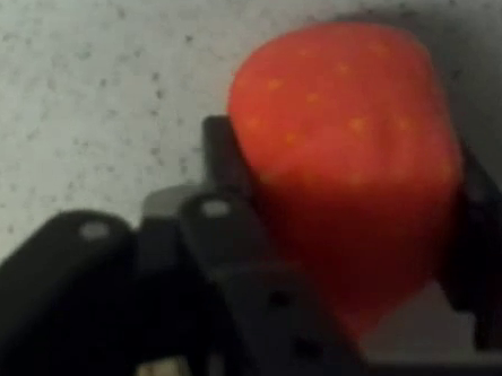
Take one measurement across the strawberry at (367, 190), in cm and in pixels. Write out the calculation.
Physical span ≈ 5.4 cm
Endpoints: (307, 26), (407, 299)
Apparent span = √((407 - 307)² + (299 - 26)²) = 291 px
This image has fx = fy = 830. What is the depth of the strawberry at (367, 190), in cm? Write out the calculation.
Distance = focal length × physical span / apparent span = 830 × 5.4 / 291 = 15.4 cm
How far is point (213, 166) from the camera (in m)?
0.145
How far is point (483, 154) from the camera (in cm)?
18.8
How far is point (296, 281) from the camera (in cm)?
10.1
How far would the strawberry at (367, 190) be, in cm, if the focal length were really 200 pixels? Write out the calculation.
Distance = focal length × physical span / apparent span = 200 × 5.4 / 291 = 3.7 cm
